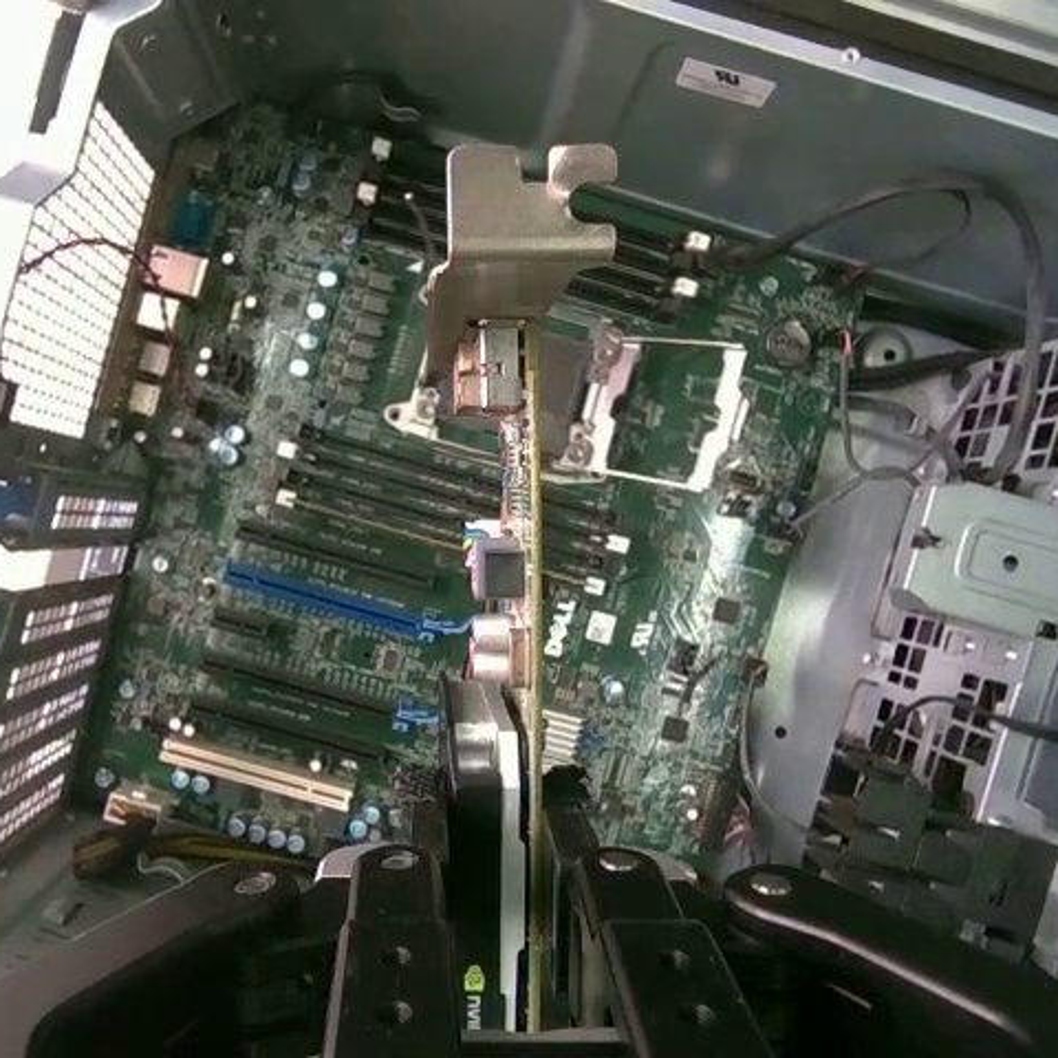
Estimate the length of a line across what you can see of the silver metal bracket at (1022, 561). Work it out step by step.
True span ~ 4.8 cm
Edges: (1005, 630), (1037, 502)
Apparent span = sqrt((1037 - 1005)**2 + (630 - 502)**2) = 132 px
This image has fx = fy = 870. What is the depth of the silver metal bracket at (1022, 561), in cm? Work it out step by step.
Depth = focal length * true span / apparent span = 870 * 4.8 / 132 = 31.6 cm
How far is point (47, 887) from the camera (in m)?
0.319
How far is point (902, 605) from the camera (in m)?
0.338
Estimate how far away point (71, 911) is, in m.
0.309
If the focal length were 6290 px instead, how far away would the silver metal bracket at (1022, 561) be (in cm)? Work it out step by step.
Depth = focal length * true span / apparent span = 6290 * 4.8 / 132 = 228.7 cm
